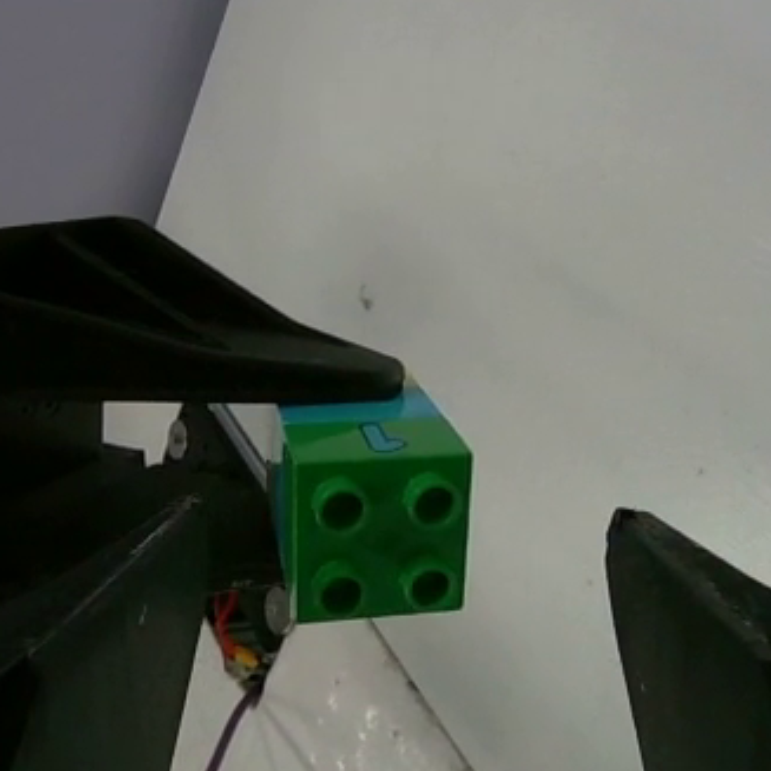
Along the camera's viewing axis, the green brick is 15.8 cm out.
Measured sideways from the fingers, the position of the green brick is 0.5 cm left.
